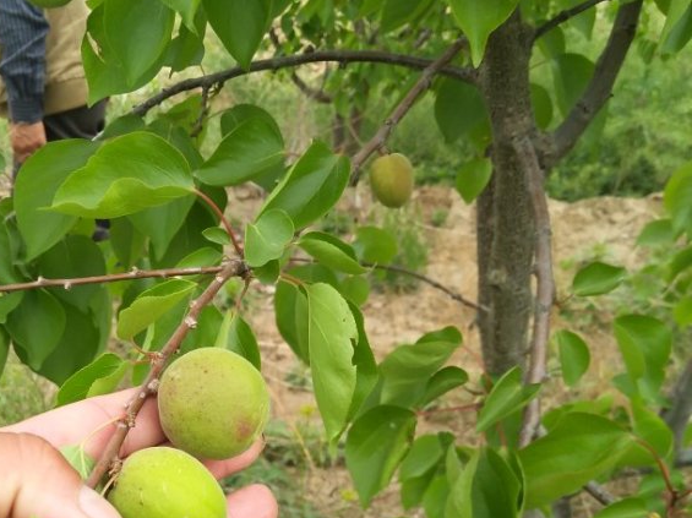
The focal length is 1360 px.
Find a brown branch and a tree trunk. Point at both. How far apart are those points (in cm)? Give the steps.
Brown branch: pixel (311, 60), depth ≈ 142.3 cm
Tree trunk: pixel (507, 200), depth ≈ 144.1 cm
Difference across the image ≈ 25.3 cm
Depth difference = 144.1 - 142.3 = 1.8 cm
Total distance = √(difference across the image² + depth difference²) = √(25.3² + 1.8²) = 25.4 cm
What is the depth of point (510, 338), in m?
1.555
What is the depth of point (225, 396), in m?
1.054
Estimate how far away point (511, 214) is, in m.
1.452
